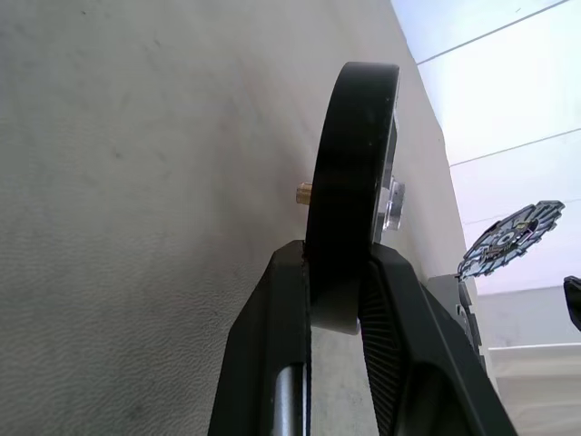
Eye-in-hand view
<question>Kindly provide the distance between the surface at (169, 195) and the spoked rotor seen at (494, 246).</question>
<answer>The distance separating the surface at (169, 195) and the spoked rotor seen at (494, 246) is roughly 0.285 meters.</answer>
<question>In this image, which is closer: the surface at (169, 195) or the spoked rotor seen at (494, 246)?</question>
<answer>For the surface at (169, 195) versus the spoked rotor seen at (494, 246), closer to the camera is the surface at (169, 195).</answer>
<question>Depth to the surface at (173, 114), please.</question>
<answer>By my estimate, the surface at (173, 114) is 0.097 meters from the camera.</answer>
<question>Let me know the depth of the surface at (251, 72).</question>
<answer>The range from the camera to the surface at (251, 72) is 0.139 meters.</answer>
<question>Is the surface at (24, 126) or is the surface at (172, 235) the farther one from the camera?</question>
<answer>Of the two, the surface at (24, 126) and the surface at (172, 235), the farther is the surface at (172, 235).</answer>
<question>What distance separates the surface at (251, 72) from the surface at (173, 114)?</question>
<answer>The real-world distance between the surface at (251, 72) and the surface at (173, 114) is approximately 0.054 meters.</answer>
<question>Determine whether the surface at (235, 21) is positioned at a distance of less than 0.08 meters from the camera. True or false?</question>
<answer>False.</answer>
<question>Need depth of the surface at (236, 39) from the camera.</question>
<answer>The range from the camera to the surface at (236, 39) is 0.135 meters.</answer>
